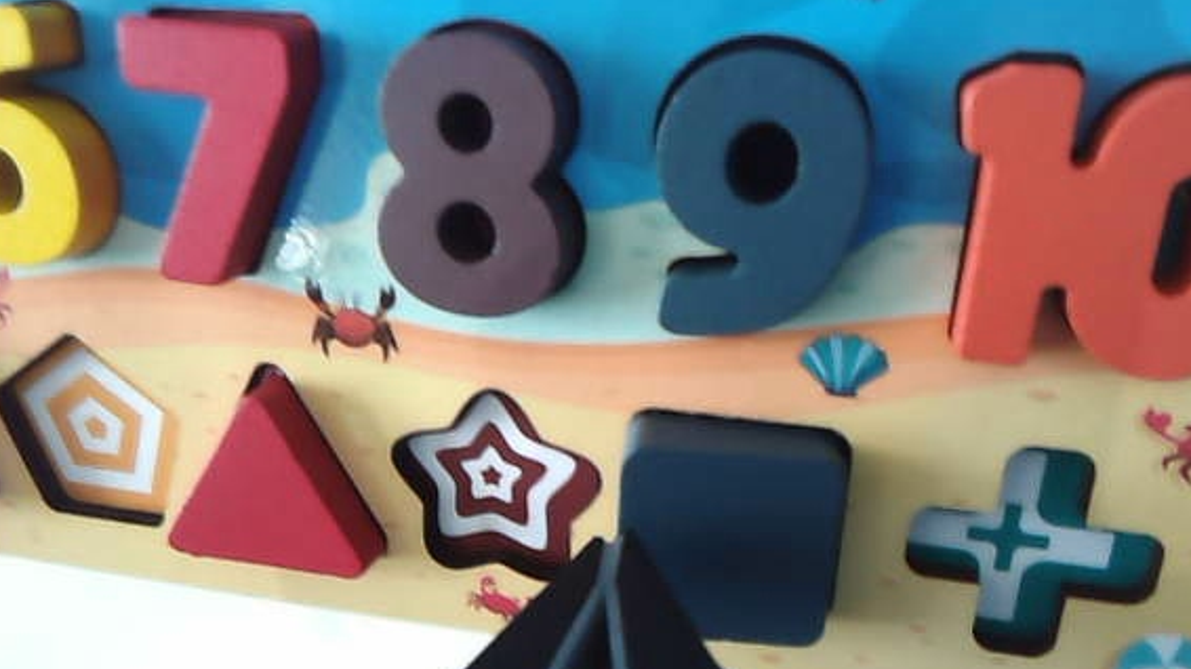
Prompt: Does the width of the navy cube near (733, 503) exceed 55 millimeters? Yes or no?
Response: No

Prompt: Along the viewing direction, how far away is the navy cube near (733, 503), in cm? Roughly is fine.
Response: 13

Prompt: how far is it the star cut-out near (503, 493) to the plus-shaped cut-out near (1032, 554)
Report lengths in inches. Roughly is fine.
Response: 3

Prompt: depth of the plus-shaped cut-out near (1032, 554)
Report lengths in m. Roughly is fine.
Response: 0.14

